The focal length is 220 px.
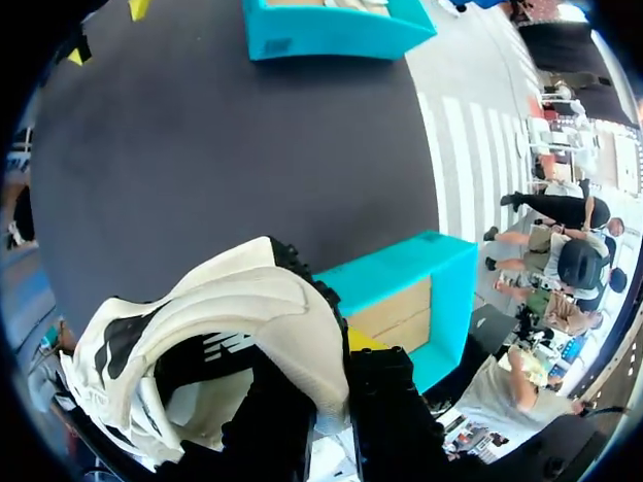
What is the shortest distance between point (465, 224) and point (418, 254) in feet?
5.544

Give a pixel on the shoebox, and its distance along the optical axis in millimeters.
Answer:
[411,304], 484 millimeters

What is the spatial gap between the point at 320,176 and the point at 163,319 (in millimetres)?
318

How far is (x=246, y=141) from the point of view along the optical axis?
30.0 centimetres

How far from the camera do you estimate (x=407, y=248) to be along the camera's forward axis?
38.9 centimetres

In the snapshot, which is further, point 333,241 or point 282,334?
point 333,241

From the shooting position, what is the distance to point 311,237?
1.213 ft

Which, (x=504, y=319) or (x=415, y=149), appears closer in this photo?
(x=415, y=149)

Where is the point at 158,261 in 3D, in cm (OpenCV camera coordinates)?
(-27.7, 3.1, 29.0)

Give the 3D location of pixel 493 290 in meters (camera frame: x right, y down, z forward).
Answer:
(2.244, 0.642, 2.141)

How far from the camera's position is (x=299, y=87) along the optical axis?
0.983ft

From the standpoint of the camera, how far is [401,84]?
35.2 cm

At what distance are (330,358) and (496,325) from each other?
1.593 m

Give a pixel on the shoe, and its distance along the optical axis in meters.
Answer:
(228, 323), 0.076 meters

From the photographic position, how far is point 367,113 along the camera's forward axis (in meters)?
0.348

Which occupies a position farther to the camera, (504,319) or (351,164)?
(504,319)

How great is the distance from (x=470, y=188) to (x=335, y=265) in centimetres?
180.5

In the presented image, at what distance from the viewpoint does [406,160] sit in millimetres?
395

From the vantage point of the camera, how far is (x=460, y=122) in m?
1.370
